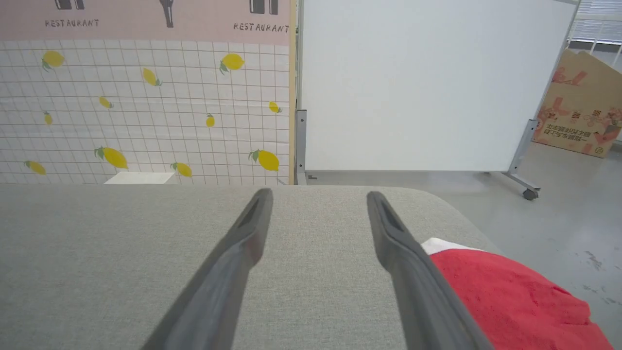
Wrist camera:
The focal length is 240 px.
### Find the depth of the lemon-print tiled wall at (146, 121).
Approximately 87.1 cm.

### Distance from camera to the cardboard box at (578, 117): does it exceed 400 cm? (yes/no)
no

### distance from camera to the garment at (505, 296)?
The depth is 21.5 cm.

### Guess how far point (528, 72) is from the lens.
Approximately 103.7 cm.

